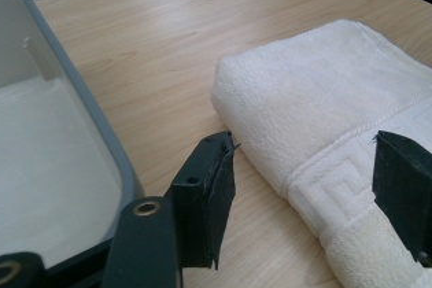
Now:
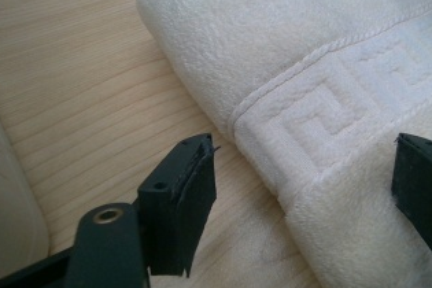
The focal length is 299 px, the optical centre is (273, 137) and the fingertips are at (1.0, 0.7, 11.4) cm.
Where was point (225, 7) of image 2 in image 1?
[280, 106]
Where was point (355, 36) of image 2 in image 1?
[368, 124]
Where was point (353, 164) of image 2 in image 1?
[370, 215]
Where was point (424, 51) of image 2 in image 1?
[417, 133]
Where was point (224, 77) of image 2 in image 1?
[281, 154]
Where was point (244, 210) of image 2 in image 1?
[292, 247]
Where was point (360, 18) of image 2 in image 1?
[371, 110]
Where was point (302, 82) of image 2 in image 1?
[334, 159]
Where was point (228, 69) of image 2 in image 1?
[284, 149]
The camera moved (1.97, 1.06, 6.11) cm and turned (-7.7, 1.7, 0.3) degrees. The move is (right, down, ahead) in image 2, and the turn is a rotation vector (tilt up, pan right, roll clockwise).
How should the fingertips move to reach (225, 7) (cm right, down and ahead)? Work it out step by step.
Same point in image 1: (280, 106)
Lens distortion: small
Without the rotation = (280, 106) rotated by (7.7, -1.7, -0.3) degrees = (271, 65)
Parallax in y = 65 - 7 = 58 px
Pixels from centre = 65 - 137 = -72 px
Depth = (focal length × move down - pixels from centre × move ahead) / parallax = (299 × 1.06 - (-72) × 6.11) / 58 = (316.94 - (-439.92)) / 58 = 756.86 / 58 = 13.0 cm
Right of the camera = (x - centre x) × depth / focal length = (225 - 273) × 13.0 / 299 = -2.1 cm
Down from the camera = (y - centre y) × depth / focal length = (7 - 137) × 13.0 / 299 = -5.7 cm
From the fingertips = (right, down, depth) - fingertips = (-2.1, -5.7, 13.0) - (1.0, 0.7, 11.4) = (-3.1, -6.4, 1.6) cm
Would the fingertips close on that exact spot? no
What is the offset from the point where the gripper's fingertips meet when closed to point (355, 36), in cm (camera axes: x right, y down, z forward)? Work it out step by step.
Same point in image 1: (368, 124)
Lens distortion: small
Without the rotation = (368, 124) rotated by (7.7, -1.7, -0.3) degrees = (359, 83)
Parallax in y = 83 - 36 = 47 px
Pixels from centre = 83 - 137 = -54 px
Depth = (focal length × move down - pixels from centre × move ahead) / parallax = (299 × 1.06 - (-54) × 6.11) / 47 = (316.94 - (-329.94)) / 47 = 646.88 / 47 = 13.8 cm
Right of the camera = (x - centre x) × depth / focal length = (355 - 273) × 13.8 / 299 = 3.8 cm
Down from the camera = (y - centre y) × depth / focal length = (36 - 137) × 13.8 / 299 = -4.7 cm
From the fingertips = (right, down, depth) - fingertips = (3.8, -4.7, 13.8) - (1.0, 0.7, 11.4) = (2.8, -5.4, 2.4) cm
Would the fingertips close on that exact spot? no
